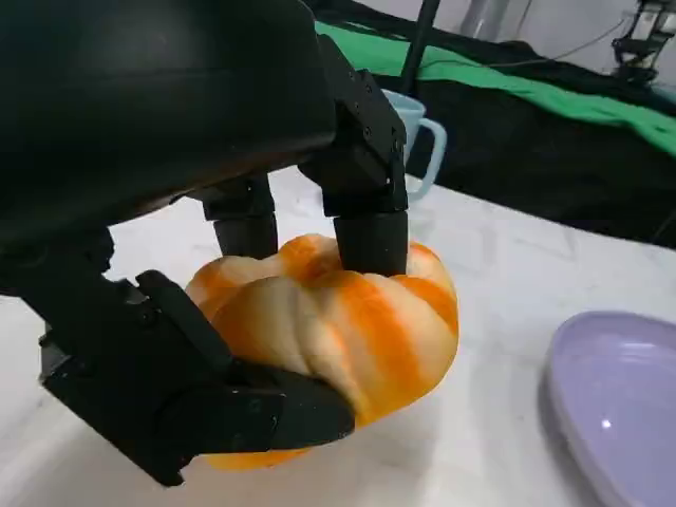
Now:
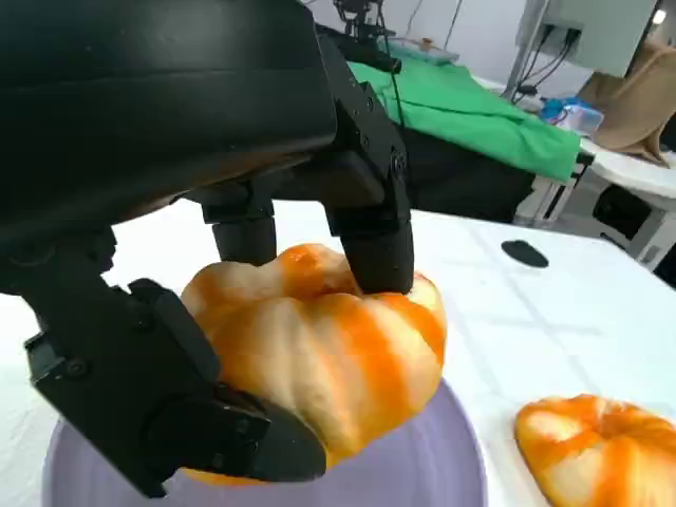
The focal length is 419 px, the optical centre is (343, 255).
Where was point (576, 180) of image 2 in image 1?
out of view
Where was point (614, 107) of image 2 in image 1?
out of view
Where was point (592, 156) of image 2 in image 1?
out of view
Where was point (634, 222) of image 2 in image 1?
out of view
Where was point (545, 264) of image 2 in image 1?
out of view
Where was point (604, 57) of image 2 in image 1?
out of view
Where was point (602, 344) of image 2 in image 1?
out of view
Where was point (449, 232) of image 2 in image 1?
out of view
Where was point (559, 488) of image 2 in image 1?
out of view
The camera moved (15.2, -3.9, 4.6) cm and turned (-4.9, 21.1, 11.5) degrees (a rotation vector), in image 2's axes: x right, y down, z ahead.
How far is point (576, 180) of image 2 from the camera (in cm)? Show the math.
In image 1: out of view, so can't triangulate
Depth by eye ≈ 72.8 cm
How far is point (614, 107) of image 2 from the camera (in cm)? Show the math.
In image 1: out of view, so can't triangulate
Depth by eye ≈ 95.8 cm
